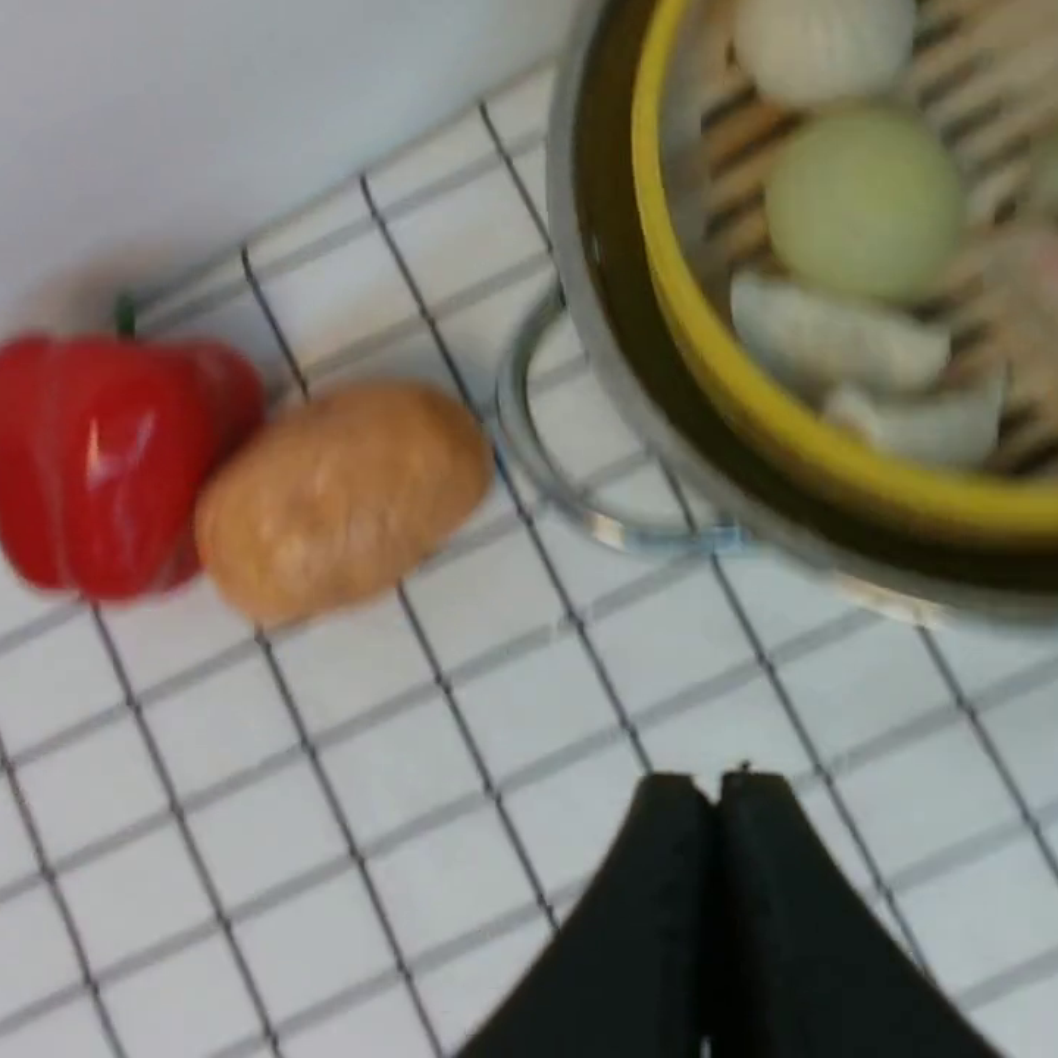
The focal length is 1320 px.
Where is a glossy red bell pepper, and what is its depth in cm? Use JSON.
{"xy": [112, 416], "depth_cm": 36.4}
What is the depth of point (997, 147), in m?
0.374
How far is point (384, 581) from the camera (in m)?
0.381
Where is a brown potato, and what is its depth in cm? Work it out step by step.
Location: (341, 497)
Endpoints: (223, 596), (454, 401)
Span in pixels = sqrt((454 - 223)^2 + (596 - 401)^2) = 302 px
True span ≈ 8.6 cm
Distance from the camera = focal length * true span / span in pixels = 1320 * 8.6 / 302 = 37.6 cm
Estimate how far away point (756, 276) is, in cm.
35.8
